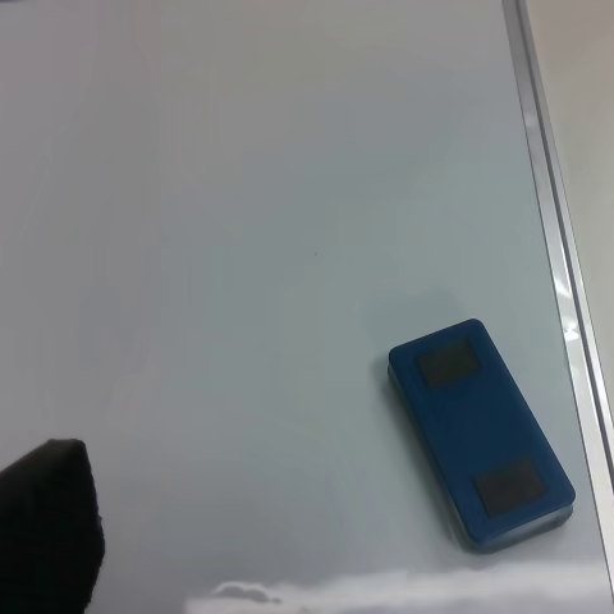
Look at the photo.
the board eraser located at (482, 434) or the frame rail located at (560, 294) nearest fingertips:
board eraser
